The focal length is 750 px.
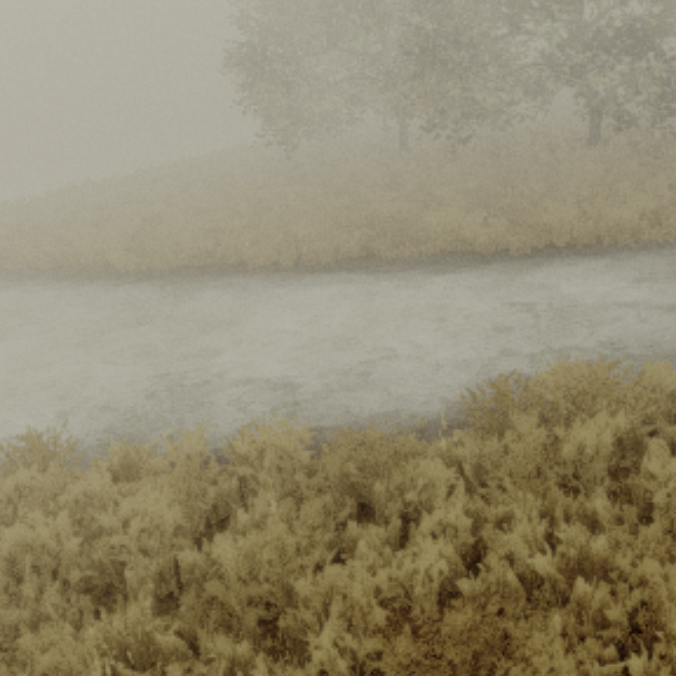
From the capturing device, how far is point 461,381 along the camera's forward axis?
845 cm

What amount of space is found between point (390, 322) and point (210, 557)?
6.01 m

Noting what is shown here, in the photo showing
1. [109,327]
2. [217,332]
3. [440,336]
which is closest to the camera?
[440,336]

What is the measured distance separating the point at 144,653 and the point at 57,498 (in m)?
1.85

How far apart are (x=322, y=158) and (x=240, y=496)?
22.6m

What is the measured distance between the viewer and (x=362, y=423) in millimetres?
7699

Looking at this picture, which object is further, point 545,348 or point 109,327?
point 109,327

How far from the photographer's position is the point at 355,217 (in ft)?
51.6

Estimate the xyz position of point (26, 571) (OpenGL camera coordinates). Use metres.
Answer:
(-2.05, -1.53, -5.08)

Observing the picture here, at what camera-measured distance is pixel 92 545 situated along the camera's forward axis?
593 cm

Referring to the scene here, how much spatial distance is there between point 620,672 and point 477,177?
1618 centimetres

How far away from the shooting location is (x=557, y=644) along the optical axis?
367 cm

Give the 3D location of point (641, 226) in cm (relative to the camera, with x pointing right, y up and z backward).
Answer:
(520, 194, -1273)

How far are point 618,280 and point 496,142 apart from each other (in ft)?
49.2

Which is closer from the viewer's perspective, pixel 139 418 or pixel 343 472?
pixel 343 472

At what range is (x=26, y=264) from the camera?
1835 cm

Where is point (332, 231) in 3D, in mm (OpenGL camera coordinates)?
(-115, 2217, -15236)

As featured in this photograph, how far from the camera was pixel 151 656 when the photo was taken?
15.8 ft

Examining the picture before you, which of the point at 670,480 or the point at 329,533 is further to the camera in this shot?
the point at 670,480

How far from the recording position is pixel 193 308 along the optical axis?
13.0 metres

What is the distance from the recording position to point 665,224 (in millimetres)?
13222

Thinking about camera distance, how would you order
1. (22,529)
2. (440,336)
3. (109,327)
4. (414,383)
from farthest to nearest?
(109,327), (440,336), (414,383), (22,529)

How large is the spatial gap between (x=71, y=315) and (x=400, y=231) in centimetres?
626
